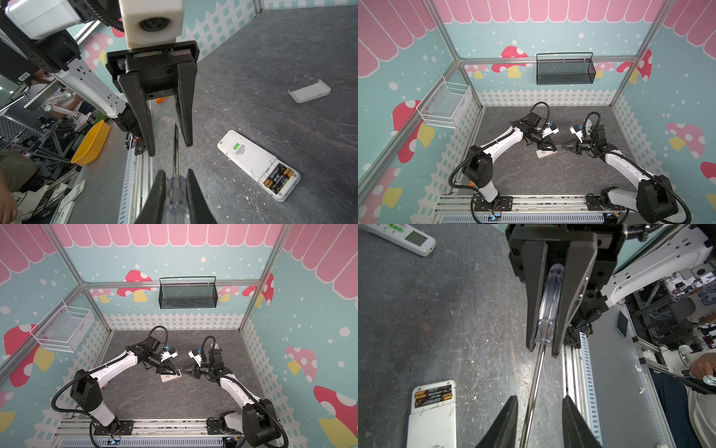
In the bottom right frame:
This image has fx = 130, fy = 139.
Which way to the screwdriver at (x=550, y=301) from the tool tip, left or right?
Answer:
right
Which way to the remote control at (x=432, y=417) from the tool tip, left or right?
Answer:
left
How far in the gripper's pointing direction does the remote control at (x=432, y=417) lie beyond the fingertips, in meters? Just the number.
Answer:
0.054
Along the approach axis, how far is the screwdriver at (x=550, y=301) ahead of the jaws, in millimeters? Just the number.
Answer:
38
